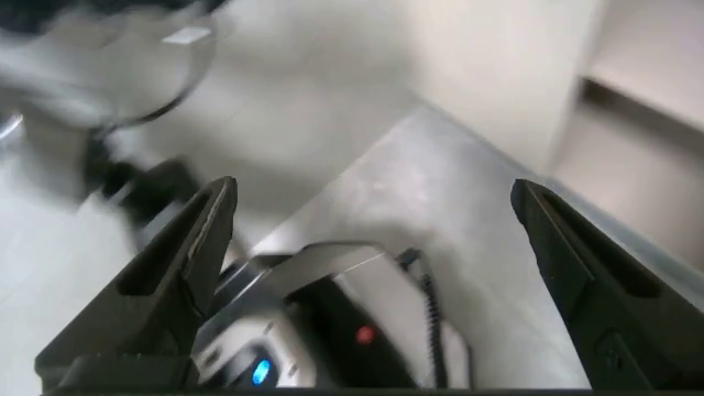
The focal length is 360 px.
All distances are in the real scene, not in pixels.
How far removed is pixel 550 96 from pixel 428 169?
48.8 centimetres

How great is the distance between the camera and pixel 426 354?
2.083ft

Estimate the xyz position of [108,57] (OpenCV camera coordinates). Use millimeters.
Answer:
(-369, -208, 542)

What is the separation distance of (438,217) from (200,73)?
24.27 inches

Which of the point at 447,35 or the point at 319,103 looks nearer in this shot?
the point at 447,35

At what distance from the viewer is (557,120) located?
1.680 feet

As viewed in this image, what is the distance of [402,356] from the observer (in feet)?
2.106

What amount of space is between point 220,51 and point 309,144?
316 mm

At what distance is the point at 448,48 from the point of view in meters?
0.601

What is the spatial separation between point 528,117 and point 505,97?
0.154ft

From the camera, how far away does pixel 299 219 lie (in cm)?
105.7

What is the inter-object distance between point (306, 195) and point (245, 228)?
0.183 meters

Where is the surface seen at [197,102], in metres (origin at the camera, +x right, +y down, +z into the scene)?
(-0.283, -0.170, 0.658)

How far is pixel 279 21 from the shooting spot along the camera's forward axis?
2.079 feet

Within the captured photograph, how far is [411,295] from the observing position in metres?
0.682

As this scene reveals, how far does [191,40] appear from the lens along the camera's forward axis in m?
0.583

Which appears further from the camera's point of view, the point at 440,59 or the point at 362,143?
the point at 362,143

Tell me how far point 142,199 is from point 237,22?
32.2 centimetres

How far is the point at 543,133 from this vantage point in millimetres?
554

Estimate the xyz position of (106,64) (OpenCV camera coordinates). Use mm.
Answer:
(-374, -200, 545)

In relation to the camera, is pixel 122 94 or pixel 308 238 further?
pixel 308 238
